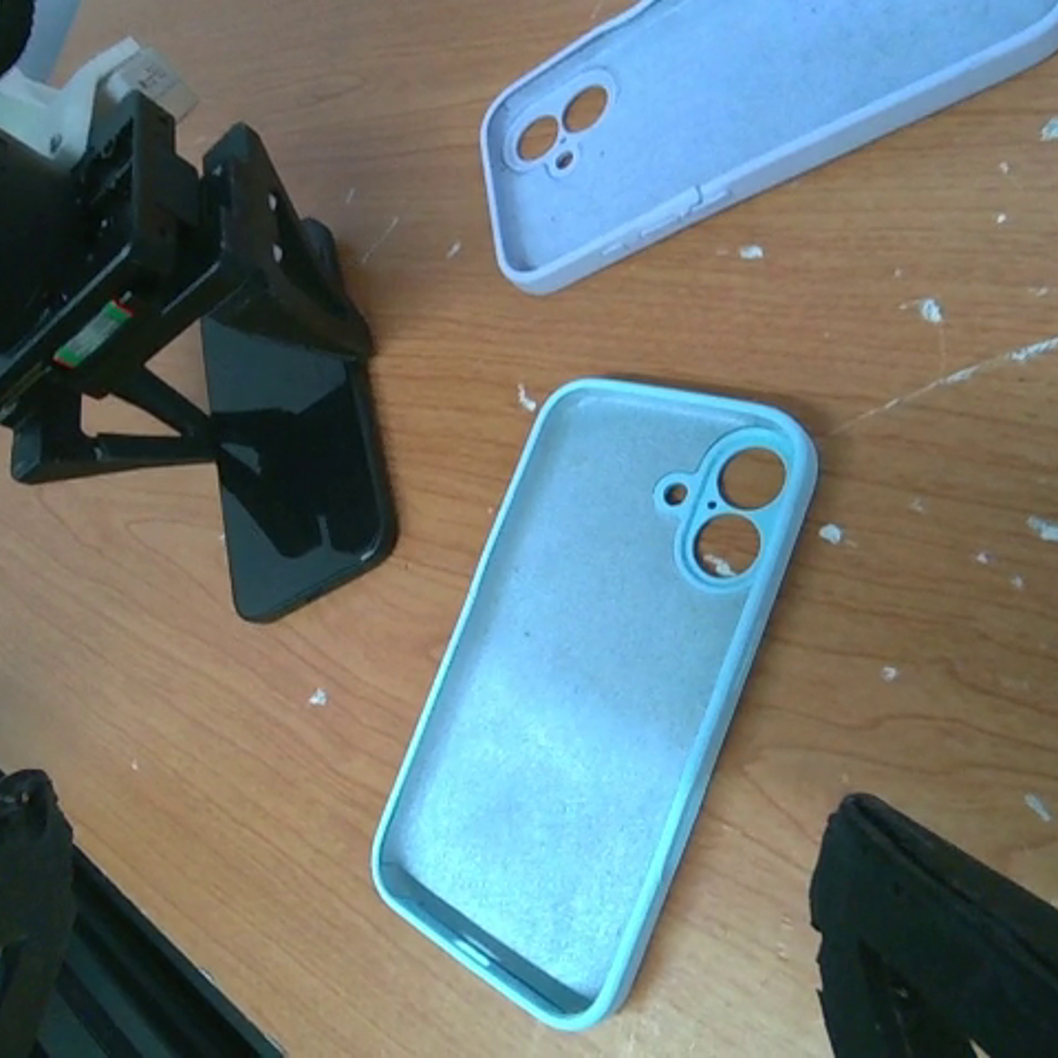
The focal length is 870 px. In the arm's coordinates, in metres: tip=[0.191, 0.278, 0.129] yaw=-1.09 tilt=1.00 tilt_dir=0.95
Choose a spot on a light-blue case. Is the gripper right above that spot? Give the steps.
Light-blue case: at (578, 710)
Where the gripper would land: (774, 833)
Error right in the image ≈ -0.043 m
Error up in the image ≈ 0.030 m
Image right, in the arm's axes = (cos(yaw), sin(yaw)) = (cos(-1.09), sin(-1.09)) = (0.462, -0.887)
Image up, in the arm's axes = (-sin(yaw), cos(yaw)) = (0.887, 0.462)
Move = error right × image right + error up × image up = -0.043 × (0.462, -0.887) + 0.030 × (0.887, 0.462) = (0.007, 0.052) m
New position = tip + move = (0.191, 0.278) + (0.007, 0.052) = (0.198, 0.330) m
Length of the move = √(0.007² + 0.052²) = 0.052 m
Lined up (within 0.02 m)? 0.052 ≥ 0.02, so no
